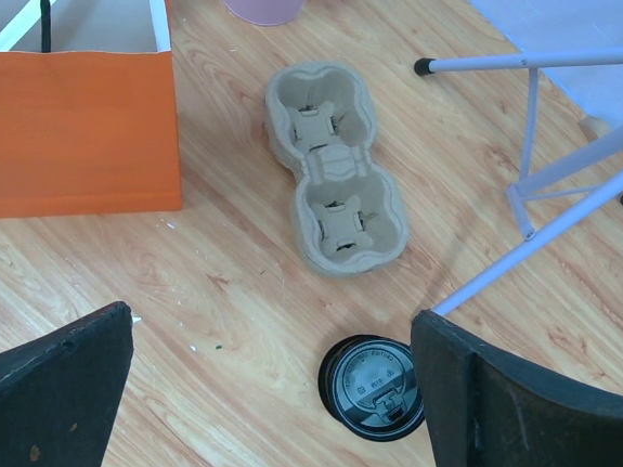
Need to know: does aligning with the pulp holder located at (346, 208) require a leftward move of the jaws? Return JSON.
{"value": false}
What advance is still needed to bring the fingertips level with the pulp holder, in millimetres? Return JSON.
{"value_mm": 268}
